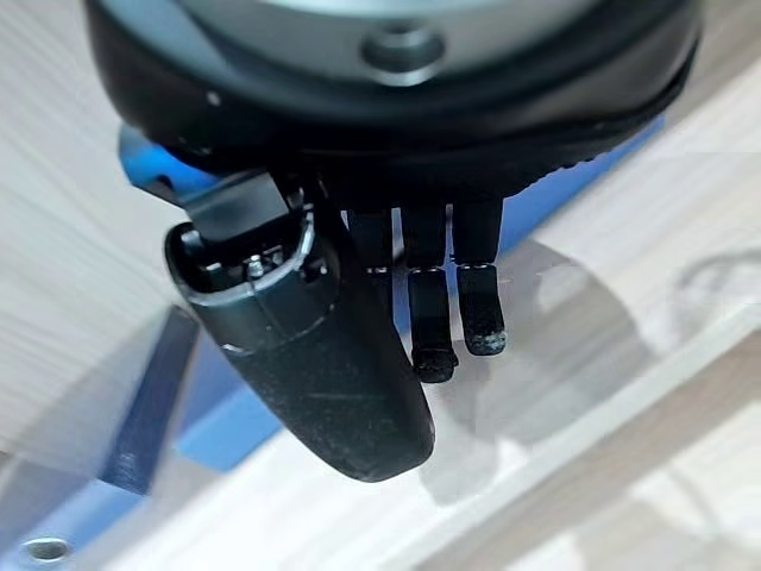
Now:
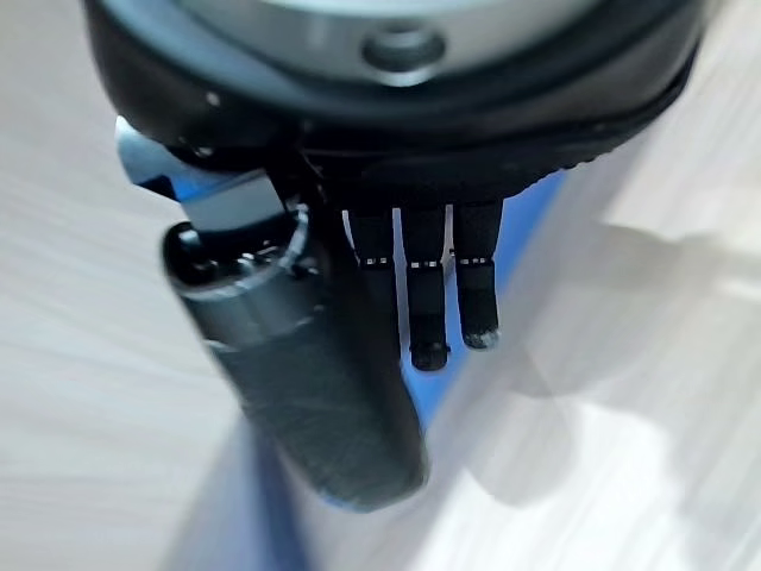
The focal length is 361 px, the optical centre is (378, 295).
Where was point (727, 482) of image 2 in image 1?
[444, 516]
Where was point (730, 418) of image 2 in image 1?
[471, 471]
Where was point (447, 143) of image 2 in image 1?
on the gripper
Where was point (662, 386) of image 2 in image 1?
[447, 429]
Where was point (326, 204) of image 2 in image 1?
on the gripper
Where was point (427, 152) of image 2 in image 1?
on the gripper
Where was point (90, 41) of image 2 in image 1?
on the gripper
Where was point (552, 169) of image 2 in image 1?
on the gripper
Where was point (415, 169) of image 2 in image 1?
on the gripper
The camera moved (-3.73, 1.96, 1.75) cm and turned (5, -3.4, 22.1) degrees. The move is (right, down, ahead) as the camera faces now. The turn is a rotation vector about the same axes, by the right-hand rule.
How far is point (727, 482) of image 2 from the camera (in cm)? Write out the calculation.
Match in image 1: (444, 516)
Lens distortion: small
Without the rotation = (444, 516) rotated by (-5, 3.4, -22.1) degrees = (562, 517)
Shift in x = 562 - 727 = -165 px
Pixels from centre = 562 - 378 = 184 px
Depth = (focal length * move right - pixels from centre * move ahead) / shift = (361 * (-3.73) - 184 * 1.75) / (-165) = (-1346.53 - 322) / (-165) = -1668.53 / (-165) = 10.1 cm
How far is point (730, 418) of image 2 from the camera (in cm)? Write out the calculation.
Match in image 1: (471, 471)
Lens distortion: small
Without the rotation = (471, 471) rotated by (-5, 3.4, -22.1) degrees = (569, 459)
Shift in x = 569 - 730 = -161 px
Pixels from centre = 569 - 378 = 191 px
Depth = (focal length * move right - pixels from centre * move ahead) / shift = (361 * (-3.73) - 191 * 1.75) / (-161) = (-1346.53 - 334.25) / (-161) = -1680.78 / (-161) = 10.4 cm
